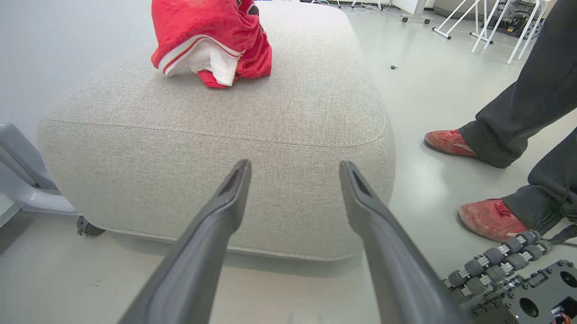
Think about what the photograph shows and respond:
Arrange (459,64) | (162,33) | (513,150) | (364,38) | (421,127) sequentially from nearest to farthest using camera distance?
(162,33)
(513,150)
(421,127)
(459,64)
(364,38)

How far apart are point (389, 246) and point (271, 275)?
1.460ft

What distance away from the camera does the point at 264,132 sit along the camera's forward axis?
26.9 cm

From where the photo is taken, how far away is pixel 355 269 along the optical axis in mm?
463

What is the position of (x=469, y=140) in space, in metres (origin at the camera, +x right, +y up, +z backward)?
(0.607, 0.050, -0.725)

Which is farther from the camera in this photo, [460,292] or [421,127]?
[421,127]

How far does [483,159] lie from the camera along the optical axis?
726 mm

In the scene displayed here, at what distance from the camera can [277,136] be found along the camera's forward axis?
268 millimetres

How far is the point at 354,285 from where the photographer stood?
1.445 feet

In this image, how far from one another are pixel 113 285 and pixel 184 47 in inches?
18.62

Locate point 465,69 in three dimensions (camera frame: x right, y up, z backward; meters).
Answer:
(1.185, 0.575, -1.437)

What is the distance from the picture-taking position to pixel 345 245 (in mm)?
338

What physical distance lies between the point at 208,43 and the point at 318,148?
18.9cm

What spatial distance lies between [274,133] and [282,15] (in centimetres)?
53.2

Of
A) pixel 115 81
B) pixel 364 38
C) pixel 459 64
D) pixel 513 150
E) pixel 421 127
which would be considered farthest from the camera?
pixel 364 38

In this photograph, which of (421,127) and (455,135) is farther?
(421,127)

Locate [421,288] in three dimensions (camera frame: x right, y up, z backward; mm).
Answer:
(34, -34, -54)

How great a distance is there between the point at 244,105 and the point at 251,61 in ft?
0.202

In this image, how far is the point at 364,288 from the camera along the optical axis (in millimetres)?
438

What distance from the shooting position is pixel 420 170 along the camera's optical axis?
2.288ft

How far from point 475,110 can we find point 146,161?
132.4 cm

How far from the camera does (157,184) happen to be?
288 mm
